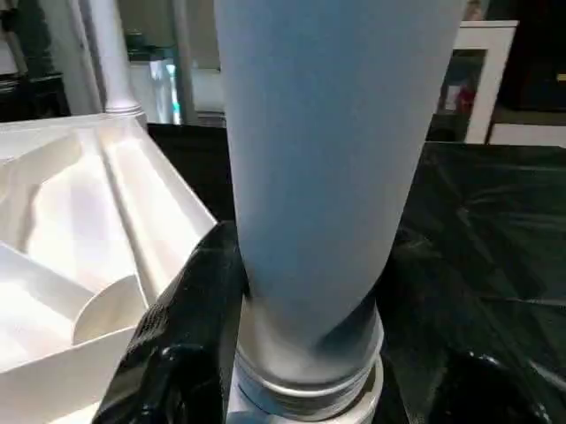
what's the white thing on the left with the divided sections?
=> it looks like a white tray with compartments.
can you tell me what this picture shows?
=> a pale grey-blue cylinder stands upright between two black gripper fingers, with a white compartment tray on the left, a black covered surface on the right and a room behind.
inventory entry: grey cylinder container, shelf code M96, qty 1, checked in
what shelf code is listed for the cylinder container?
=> shelf code M96
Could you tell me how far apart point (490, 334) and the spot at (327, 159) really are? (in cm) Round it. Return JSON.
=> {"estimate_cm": 4}
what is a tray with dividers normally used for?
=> it's used to hold small items and keep them sorted.
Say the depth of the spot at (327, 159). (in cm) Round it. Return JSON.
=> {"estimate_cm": 6}
